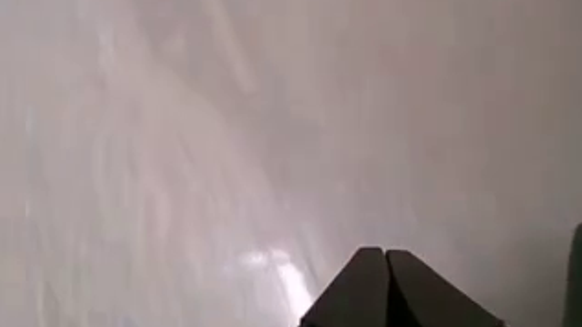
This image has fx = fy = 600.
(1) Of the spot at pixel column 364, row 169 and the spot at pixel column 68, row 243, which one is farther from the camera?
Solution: The spot at pixel column 364, row 169
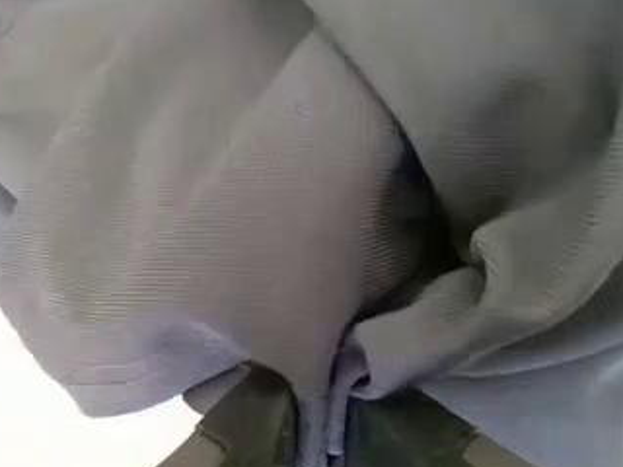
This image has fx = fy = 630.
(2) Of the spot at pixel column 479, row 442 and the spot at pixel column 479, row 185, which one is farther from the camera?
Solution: The spot at pixel column 479, row 185
